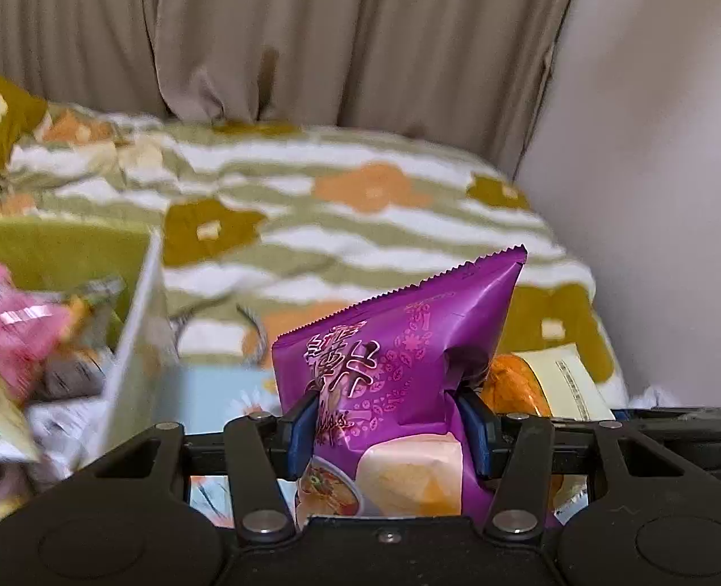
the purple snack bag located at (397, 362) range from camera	126 mm
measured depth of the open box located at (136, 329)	230 mm
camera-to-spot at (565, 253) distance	914 mm
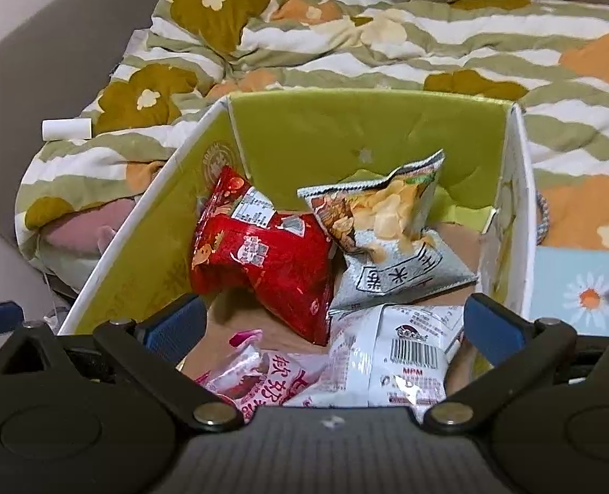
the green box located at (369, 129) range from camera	310 mm
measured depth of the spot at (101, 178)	723 mm
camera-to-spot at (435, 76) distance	761 mm
